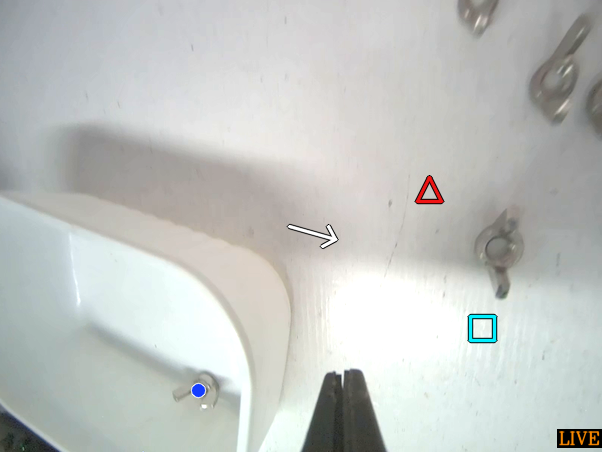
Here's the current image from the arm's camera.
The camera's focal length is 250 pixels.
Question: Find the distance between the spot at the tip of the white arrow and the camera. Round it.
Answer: 14 centimeters

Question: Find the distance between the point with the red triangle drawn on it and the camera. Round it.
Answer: 12 centimeters

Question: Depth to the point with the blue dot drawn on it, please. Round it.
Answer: 20 centimeters

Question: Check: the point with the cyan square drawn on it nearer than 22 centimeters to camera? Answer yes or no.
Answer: yes

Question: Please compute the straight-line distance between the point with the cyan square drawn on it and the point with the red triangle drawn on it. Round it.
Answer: 7 centimeters

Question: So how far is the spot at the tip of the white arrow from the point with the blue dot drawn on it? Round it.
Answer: 16 centimeters

